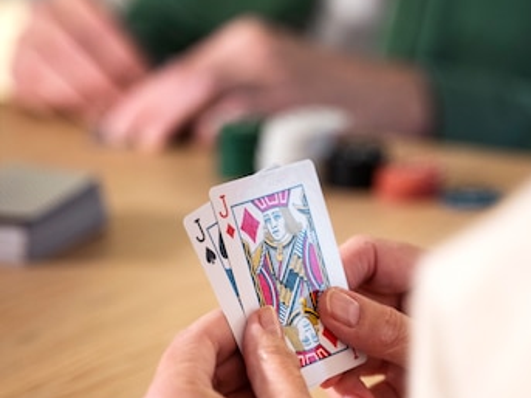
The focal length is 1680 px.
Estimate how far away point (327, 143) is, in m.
1.008
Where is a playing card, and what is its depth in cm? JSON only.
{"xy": [285, 257], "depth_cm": 66.6}
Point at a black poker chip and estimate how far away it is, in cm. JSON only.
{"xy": [355, 161], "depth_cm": 99.4}
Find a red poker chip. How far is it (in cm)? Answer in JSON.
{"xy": [407, 180], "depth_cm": 98.3}
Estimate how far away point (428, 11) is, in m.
1.328
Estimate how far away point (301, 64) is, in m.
1.138
